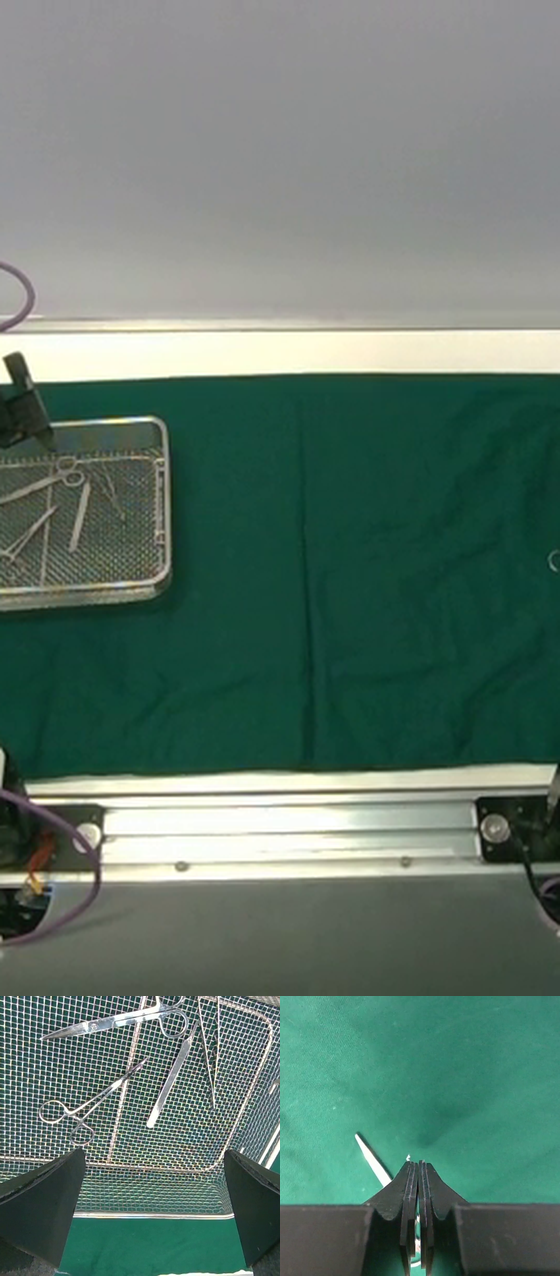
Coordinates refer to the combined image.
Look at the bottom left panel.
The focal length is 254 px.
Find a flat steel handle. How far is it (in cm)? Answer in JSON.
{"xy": [168, 1083], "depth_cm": 27.6}
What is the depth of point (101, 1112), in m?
0.277
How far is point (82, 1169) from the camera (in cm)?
14.4
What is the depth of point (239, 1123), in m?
0.330
